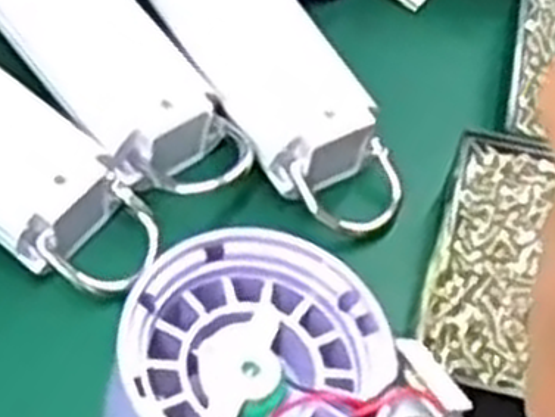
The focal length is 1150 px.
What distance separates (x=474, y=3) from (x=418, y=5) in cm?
2.0

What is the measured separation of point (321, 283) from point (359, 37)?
160 mm

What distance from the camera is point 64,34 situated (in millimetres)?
369

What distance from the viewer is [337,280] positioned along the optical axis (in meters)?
0.282

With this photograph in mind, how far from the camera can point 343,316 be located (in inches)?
11.11

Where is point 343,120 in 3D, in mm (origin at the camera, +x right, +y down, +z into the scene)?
(20, -27, 354)

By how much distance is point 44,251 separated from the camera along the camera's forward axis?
13.19 inches

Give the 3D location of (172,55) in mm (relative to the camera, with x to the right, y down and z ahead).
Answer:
(-34, -50, 370)

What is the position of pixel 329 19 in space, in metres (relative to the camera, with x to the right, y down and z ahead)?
(0.019, -0.069, 0.421)

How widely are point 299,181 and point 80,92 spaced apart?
0.075 m

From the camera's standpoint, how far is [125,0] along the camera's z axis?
378mm

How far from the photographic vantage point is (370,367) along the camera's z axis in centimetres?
27.2

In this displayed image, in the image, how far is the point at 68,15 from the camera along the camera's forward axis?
0.372 meters

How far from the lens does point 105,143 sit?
0.350m

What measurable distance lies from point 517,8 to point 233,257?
0.600 ft

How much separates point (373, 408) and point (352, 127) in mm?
113

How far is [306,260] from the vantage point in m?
0.283
